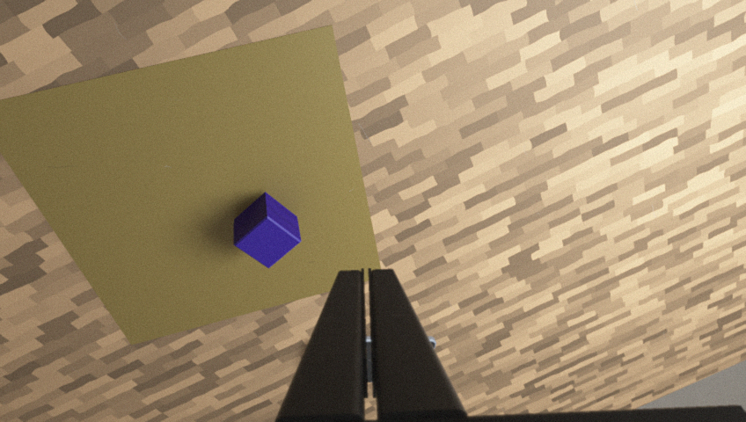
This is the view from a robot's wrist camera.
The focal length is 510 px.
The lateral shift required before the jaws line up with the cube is 3.1 inches to the left.
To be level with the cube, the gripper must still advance 9.9 inches.
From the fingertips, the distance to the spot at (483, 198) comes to 15.7 inches.
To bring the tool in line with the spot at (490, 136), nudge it right.
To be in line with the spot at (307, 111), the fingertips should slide 1.6 inches to the left.
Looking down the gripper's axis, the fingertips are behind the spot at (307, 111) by 11.7 inches.
